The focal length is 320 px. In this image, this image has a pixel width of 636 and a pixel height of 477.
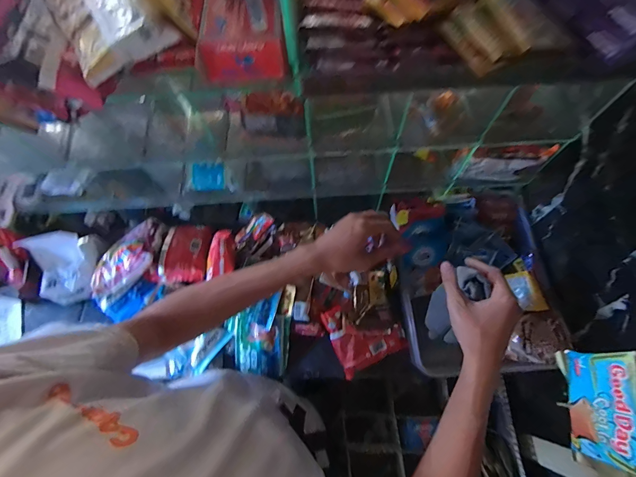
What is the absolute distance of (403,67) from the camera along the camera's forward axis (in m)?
0.328

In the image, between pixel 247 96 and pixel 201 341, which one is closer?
pixel 247 96

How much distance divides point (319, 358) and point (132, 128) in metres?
0.593

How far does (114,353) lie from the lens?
329mm

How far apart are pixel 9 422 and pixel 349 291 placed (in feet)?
1.503

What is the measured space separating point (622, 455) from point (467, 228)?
437 millimetres

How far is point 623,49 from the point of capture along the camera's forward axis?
299mm

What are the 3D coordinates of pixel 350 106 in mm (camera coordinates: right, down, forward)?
(60, -242, 579)

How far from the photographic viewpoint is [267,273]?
1.519 ft

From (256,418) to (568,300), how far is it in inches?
20.49

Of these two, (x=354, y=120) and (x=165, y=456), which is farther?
(x=354, y=120)

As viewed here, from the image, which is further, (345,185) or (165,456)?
(345,185)

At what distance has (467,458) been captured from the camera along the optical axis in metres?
0.354

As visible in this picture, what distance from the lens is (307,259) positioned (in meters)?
0.466

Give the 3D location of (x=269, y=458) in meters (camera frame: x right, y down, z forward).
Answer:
(-0.050, 0.228, 0.327)

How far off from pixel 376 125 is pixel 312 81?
0.987ft

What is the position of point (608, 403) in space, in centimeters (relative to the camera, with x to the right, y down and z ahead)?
(21.7, 12.3, 23.6)

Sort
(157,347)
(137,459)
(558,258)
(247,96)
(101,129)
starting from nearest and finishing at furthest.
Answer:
(137,459), (157,347), (247,96), (558,258), (101,129)

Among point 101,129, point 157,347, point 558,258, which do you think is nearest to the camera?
point 157,347

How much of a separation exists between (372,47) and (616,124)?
1.283 feet

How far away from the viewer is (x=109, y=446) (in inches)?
8.85

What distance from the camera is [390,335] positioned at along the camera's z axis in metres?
0.576

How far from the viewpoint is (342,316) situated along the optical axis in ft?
1.901
